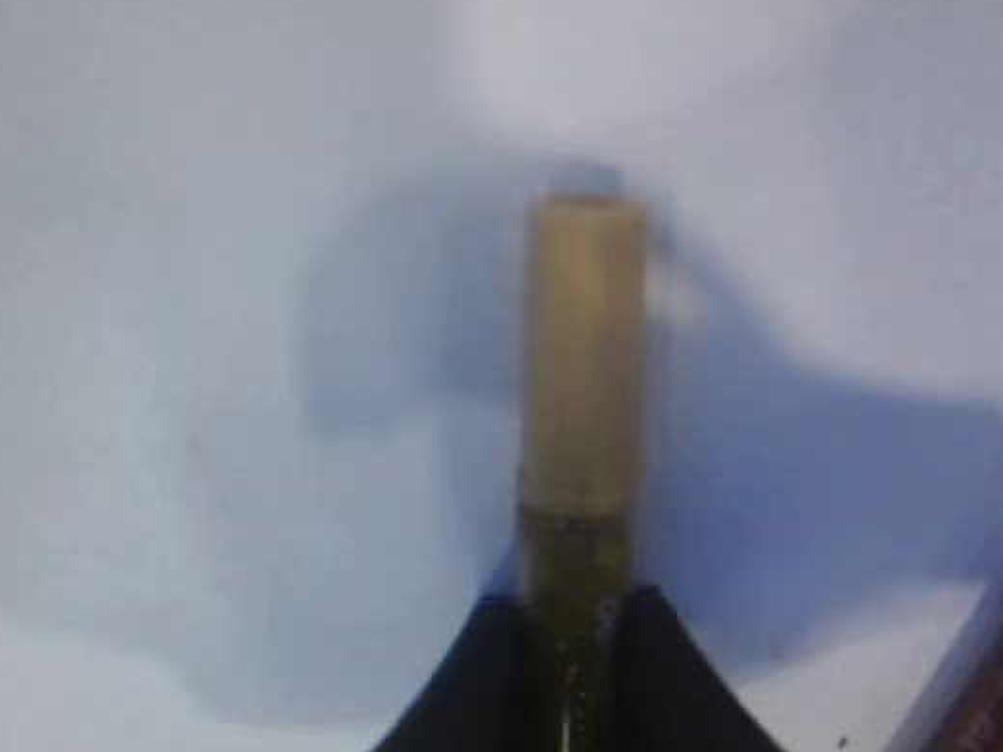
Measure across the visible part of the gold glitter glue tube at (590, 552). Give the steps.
Actual size ~ 1.3 cm
Edges: (520, 550), (630, 554)
Apparent size = sqrt((630 - 520)**2 + (554 - 550)**2) = 110 px
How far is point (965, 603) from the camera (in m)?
0.118
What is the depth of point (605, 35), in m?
0.094
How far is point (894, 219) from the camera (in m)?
0.101
